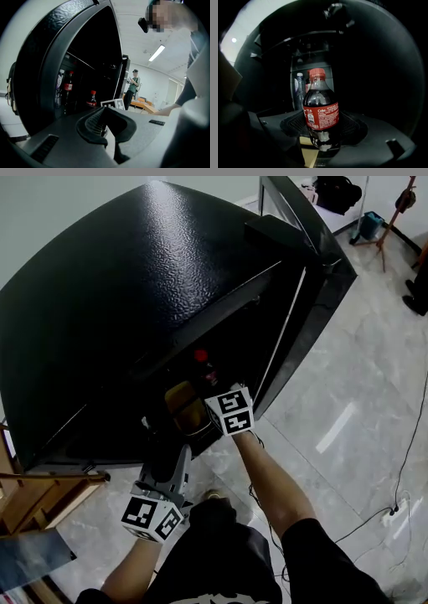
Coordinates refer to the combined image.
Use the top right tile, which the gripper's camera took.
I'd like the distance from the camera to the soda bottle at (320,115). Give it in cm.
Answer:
about 6.1 cm
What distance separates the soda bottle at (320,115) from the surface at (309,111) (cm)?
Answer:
about 1.6 cm
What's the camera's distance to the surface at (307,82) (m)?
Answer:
about 0.263 m
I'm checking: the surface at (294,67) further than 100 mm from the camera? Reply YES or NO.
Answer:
YES
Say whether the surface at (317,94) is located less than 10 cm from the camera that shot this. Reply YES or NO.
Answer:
YES
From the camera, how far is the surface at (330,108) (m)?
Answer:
about 0.065 m
